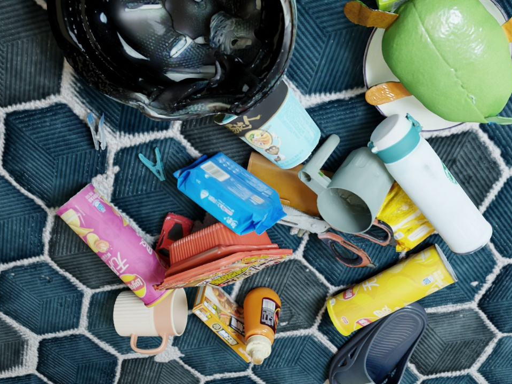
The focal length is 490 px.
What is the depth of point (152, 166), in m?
0.747
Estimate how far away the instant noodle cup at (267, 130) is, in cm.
66.8
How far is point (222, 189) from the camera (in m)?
0.678
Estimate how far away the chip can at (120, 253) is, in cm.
77.9
